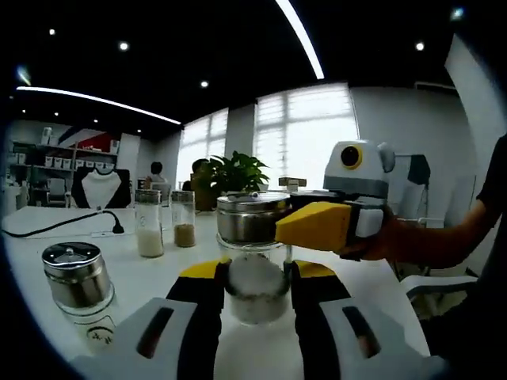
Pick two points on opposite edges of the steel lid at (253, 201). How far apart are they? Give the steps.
Physical size ≈ 3.7 cm
Edge pixels: (217, 201), (286, 201)
Size in the image = 286 − 217 = 69 px
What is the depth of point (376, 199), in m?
0.131
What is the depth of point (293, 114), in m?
2.500
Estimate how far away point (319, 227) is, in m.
0.075
